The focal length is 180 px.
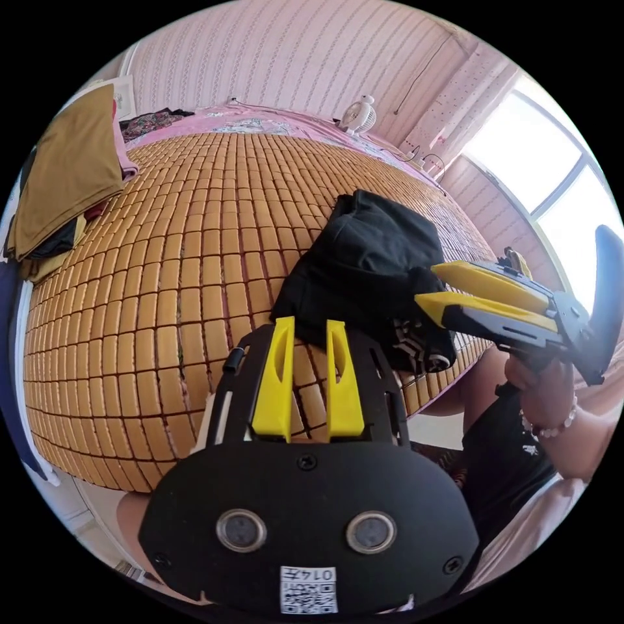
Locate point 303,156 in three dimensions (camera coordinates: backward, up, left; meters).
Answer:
(-0.358, 0.410, 0.024)

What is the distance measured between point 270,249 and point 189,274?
0.095m

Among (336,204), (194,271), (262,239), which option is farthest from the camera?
(336,204)

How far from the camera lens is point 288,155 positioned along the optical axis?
0.341 m

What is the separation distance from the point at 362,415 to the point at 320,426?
0.324 ft

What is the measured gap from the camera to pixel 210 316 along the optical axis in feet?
0.500

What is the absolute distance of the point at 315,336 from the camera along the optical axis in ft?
0.563

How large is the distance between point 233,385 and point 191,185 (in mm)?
325

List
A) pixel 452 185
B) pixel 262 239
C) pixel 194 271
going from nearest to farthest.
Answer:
pixel 194 271 < pixel 262 239 < pixel 452 185

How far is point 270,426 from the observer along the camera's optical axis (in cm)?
6.0

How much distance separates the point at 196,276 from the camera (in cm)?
16.1

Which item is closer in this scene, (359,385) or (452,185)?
(359,385)

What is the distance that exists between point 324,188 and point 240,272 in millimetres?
264

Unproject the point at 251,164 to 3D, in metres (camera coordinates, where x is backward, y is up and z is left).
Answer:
(-0.280, 0.310, 0.126)

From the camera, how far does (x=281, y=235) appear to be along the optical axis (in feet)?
0.704

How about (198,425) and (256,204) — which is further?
(256,204)

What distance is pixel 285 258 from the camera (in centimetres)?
20.3

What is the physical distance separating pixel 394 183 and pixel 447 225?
23.3cm

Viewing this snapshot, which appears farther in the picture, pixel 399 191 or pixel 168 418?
pixel 399 191

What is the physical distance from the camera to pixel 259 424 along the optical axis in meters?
0.060

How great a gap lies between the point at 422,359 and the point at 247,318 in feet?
0.579

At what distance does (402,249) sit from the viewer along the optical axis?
266 mm

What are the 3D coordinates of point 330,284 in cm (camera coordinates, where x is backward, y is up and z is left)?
(-19.4, 3.7, -1.8)
